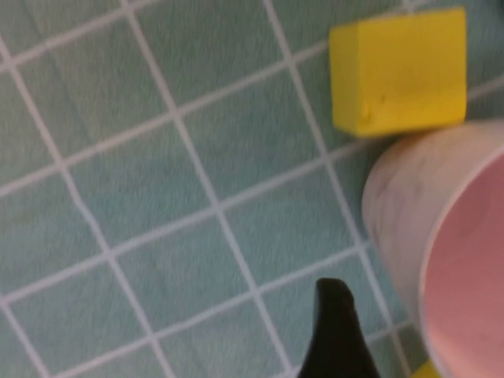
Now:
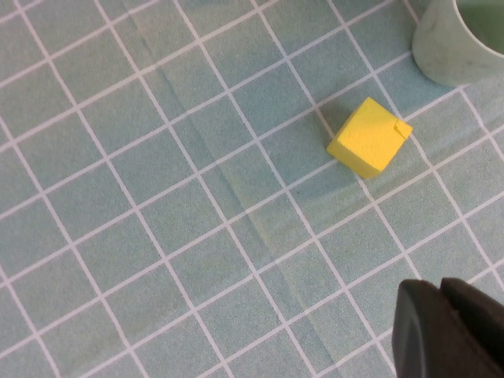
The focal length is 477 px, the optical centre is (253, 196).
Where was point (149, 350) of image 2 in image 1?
out of view
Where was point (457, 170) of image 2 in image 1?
out of view
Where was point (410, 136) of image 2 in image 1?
out of view
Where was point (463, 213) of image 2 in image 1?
out of view
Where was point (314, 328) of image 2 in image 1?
out of view
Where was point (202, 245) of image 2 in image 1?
out of view
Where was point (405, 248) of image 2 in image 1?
out of view
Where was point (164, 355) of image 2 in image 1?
out of view
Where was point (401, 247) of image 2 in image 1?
out of view
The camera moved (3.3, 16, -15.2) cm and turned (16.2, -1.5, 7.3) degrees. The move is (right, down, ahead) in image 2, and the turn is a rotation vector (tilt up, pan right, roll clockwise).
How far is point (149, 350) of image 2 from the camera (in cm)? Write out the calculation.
Same point in image 1: out of view, so can't triangulate
Depth by eye ≈ 32.4 cm
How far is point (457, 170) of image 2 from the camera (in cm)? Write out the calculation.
Same point in image 1: out of view, so can't triangulate
Depth by eye ≈ 34.6 cm
